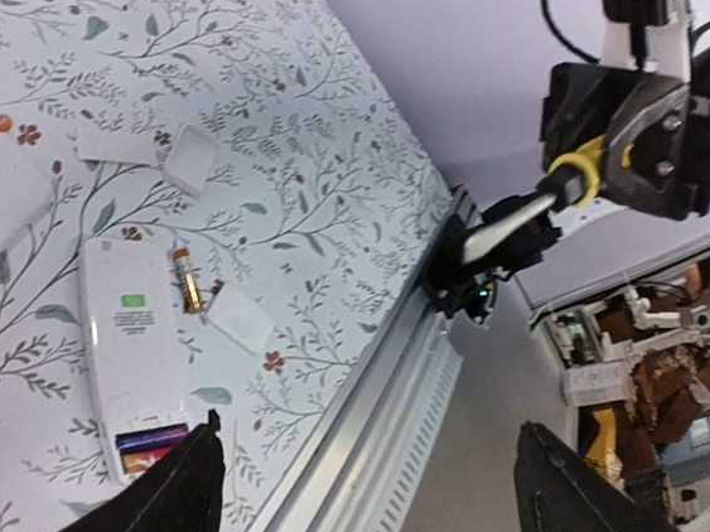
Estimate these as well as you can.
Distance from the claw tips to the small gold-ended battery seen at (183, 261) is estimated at 20.9 cm.
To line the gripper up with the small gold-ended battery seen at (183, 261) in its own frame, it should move 12.1 cm left and 4.4 cm down.
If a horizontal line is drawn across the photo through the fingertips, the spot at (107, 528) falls below it.
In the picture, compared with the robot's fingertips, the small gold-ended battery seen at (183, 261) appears higher.
